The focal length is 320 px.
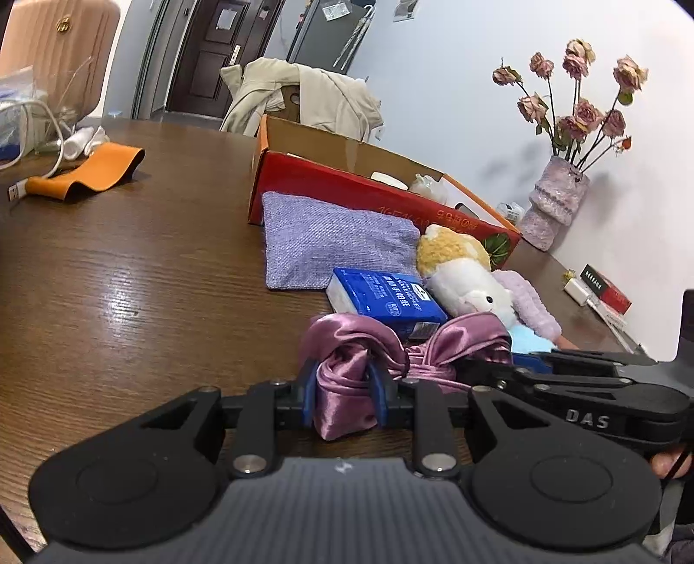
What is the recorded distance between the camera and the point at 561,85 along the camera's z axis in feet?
2.298

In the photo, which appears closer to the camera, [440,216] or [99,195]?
[99,195]

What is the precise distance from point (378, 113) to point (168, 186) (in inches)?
38.97

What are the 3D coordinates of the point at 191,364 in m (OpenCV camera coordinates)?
(-0.080, 0.039, 0.151)

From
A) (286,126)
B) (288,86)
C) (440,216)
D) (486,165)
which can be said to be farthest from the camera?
(486,165)

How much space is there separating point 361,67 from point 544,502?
9.653ft

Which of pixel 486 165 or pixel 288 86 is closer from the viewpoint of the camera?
pixel 288 86

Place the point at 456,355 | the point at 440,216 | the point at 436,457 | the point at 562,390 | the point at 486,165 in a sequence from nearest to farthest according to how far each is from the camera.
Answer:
the point at 436,457 < the point at 562,390 < the point at 456,355 < the point at 440,216 < the point at 486,165

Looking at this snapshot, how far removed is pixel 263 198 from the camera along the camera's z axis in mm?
260

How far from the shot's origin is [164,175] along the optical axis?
0.308 m

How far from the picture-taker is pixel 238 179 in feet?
1.192

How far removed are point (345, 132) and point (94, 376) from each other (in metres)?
1.122

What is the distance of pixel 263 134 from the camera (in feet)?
0.940

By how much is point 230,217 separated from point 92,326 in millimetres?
172

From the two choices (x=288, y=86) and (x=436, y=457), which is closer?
(x=436, y=457)

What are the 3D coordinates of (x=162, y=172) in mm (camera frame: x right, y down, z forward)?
(-211, -135, 313)

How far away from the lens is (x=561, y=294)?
0.504m

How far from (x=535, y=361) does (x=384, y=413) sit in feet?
0.504

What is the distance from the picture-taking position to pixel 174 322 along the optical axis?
0.545 feet

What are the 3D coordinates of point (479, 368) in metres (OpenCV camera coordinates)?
(0.069, 0.041, 0.154)

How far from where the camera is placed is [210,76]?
11.351 ft

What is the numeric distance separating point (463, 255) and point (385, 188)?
0.097m

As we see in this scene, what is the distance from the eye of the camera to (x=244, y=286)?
0.215 meters
